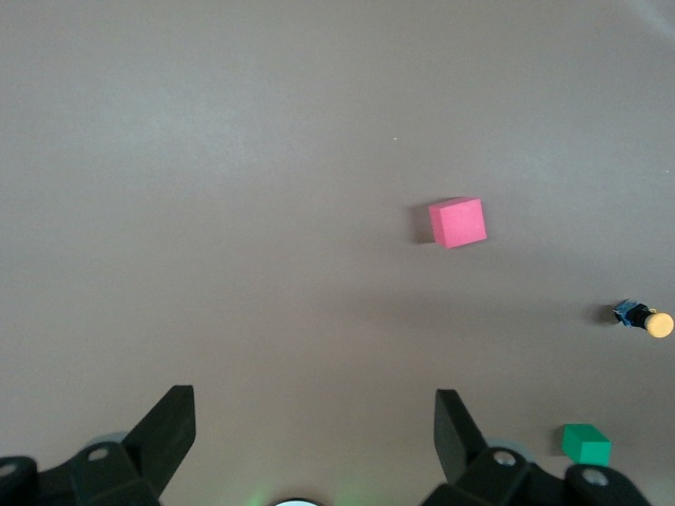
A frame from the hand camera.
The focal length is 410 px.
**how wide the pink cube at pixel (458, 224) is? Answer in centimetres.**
The pink cube at pixel (458, 224): about 7.1 cm.

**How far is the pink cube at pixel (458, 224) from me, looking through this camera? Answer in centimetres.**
It's 57.9 cm away.

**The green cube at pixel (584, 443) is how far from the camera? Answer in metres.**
I'd estimate 0.671 m.

